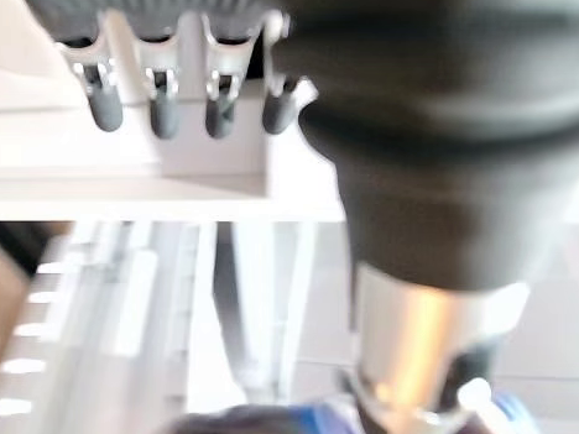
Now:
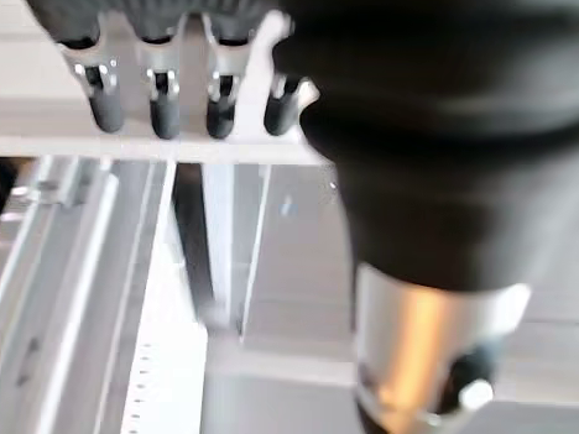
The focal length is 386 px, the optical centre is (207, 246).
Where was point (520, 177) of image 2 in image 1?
on the gripper
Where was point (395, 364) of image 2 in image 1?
on the gripper
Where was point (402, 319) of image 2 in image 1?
on the gripper
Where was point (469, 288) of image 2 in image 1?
on the gripper
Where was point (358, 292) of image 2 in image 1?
on the gripper
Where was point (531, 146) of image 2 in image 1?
on the gripper
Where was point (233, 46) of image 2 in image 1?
on the gripper
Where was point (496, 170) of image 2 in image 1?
on the gripper
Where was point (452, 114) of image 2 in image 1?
on the gripper
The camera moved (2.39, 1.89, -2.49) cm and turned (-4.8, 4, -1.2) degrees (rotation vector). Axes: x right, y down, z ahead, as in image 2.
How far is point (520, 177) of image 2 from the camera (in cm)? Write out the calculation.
Match in image 1: it moves with the camera, so can't triangulate
Depth by eye ≈ 5.1 cm
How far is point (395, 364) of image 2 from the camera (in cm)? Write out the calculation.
Match in image 1: it moves with the camera, so can't triangulate
Depth by eye ≈ 7.6 cm
